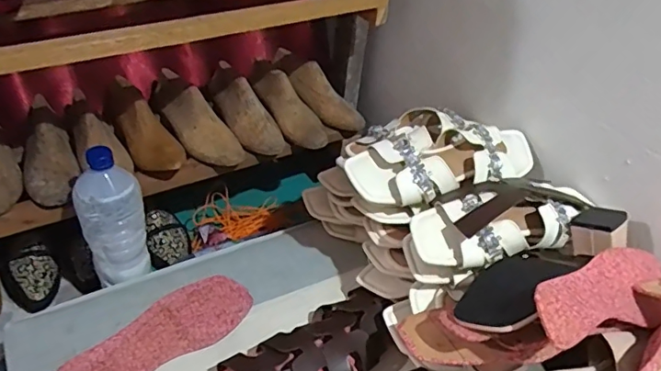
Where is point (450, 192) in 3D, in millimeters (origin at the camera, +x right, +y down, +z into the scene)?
(149, 9, 647)

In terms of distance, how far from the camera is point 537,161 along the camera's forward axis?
0.73m

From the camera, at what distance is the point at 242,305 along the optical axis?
2.289ft

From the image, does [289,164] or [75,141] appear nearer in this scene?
[75,141]

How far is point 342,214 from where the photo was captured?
0.78m

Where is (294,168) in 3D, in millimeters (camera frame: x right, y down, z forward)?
(-81, -38, 1172)

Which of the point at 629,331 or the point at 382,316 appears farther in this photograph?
the point at 382,316

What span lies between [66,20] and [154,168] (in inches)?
9.92

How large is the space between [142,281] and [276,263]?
0.19 metres

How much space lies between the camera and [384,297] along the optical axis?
674mm

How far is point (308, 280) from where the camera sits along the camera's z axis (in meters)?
0.76

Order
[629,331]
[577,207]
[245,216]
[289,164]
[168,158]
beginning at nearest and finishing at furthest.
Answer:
[629,331], [577,207], [168,158], [245,216], [289,164]

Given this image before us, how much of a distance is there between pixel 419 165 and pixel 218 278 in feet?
1.07

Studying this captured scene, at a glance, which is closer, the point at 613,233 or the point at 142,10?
the point at 613,233

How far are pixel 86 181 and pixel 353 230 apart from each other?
0.39 m

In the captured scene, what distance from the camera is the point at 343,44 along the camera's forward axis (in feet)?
3.41

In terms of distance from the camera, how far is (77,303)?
693 millimetres

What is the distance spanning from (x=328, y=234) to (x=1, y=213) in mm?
479

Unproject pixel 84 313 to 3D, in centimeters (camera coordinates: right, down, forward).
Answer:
(-32.1, 16.7, 67.6)

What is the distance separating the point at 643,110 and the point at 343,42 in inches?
22.83

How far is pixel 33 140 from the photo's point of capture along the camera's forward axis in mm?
782

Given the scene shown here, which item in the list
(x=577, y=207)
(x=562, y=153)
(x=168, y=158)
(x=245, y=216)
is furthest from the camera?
(x=245, y=216)

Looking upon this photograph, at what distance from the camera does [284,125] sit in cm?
93.2
